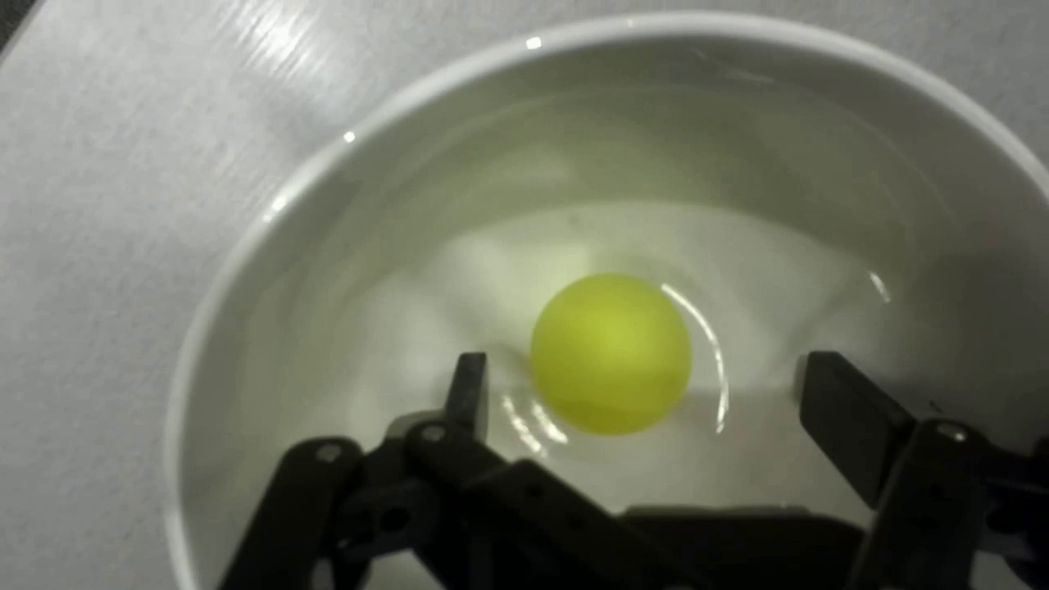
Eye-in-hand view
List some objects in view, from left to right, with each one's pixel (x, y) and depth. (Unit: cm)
white bowl: [365, 351], 15.3 cm
yellow ball: [611, 354], 14.7 cm

